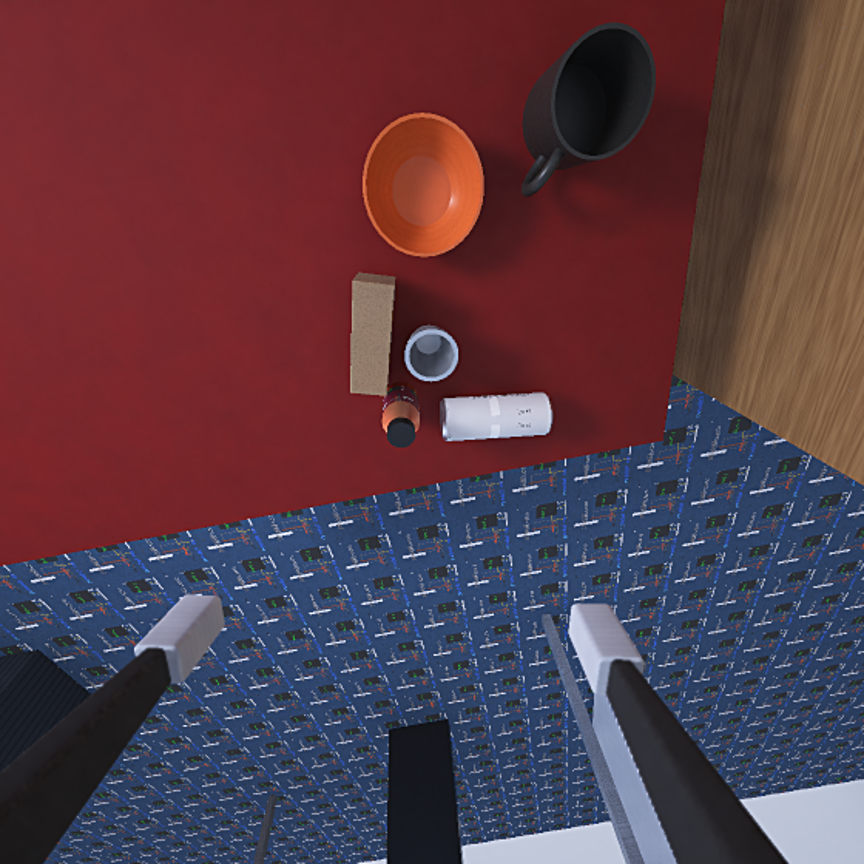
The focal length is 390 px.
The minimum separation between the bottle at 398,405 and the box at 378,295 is 1.1 centimeters.
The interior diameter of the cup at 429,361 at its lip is 4.7 centimeters.
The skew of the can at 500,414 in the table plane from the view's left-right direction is 2°.
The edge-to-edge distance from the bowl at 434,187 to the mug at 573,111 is 3.5 centimeters.
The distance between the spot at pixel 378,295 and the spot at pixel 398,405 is 11.4 centimeters.
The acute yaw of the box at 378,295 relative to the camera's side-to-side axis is 83°.
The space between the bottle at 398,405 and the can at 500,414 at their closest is 2.7 centimeters.
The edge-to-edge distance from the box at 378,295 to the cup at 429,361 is 1.5 centimeters.
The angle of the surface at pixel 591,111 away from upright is 90°.
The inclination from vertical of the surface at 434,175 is 89°.
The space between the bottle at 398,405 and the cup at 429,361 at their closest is 3.0 centimeters.
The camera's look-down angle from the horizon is 60°.
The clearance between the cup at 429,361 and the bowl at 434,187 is 6.7 centimeters.
